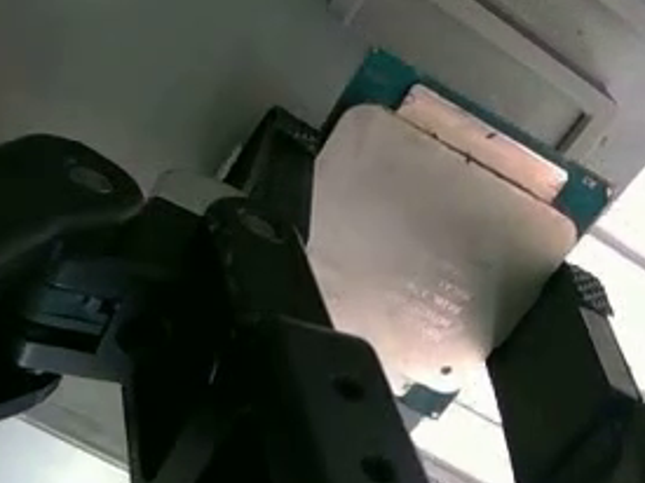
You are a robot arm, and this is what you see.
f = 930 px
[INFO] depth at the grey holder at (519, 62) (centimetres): 17
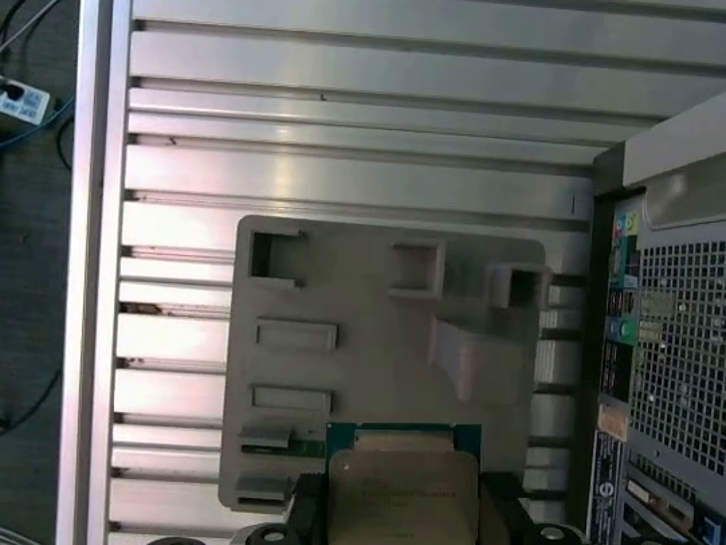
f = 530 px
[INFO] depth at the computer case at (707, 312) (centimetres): 26
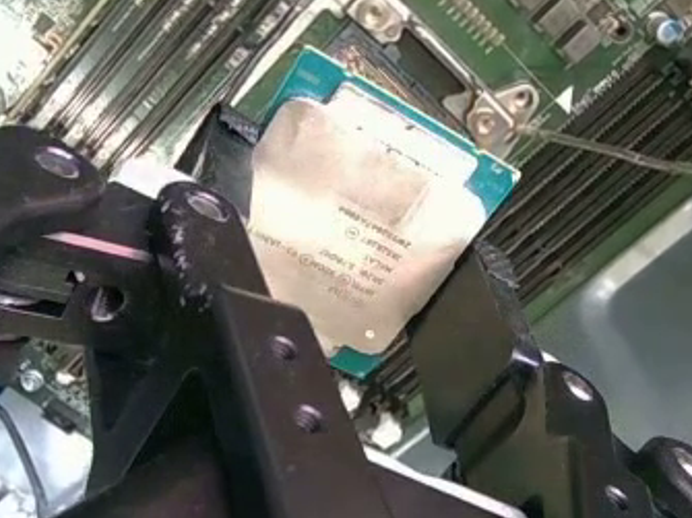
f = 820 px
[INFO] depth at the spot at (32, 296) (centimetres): 11
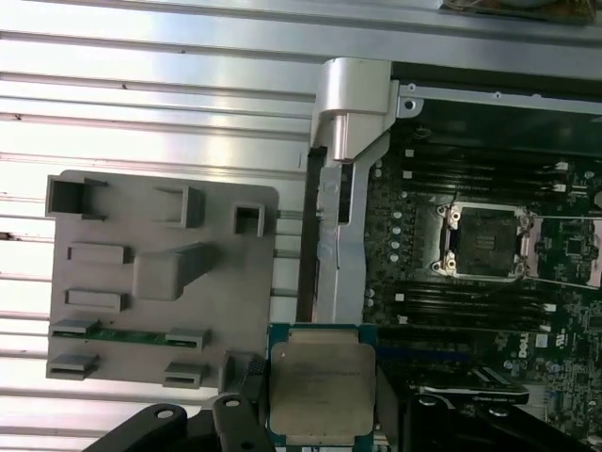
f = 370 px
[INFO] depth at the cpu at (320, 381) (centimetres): 15
